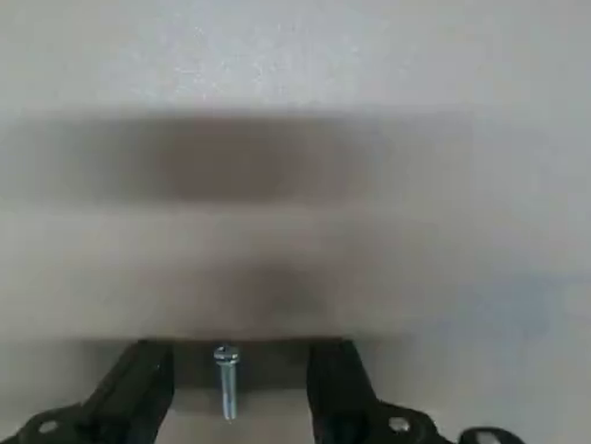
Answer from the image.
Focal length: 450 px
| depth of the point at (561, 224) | 16.4 cm. |
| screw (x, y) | (228, 380) |
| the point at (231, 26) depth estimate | 14.0 cm. |
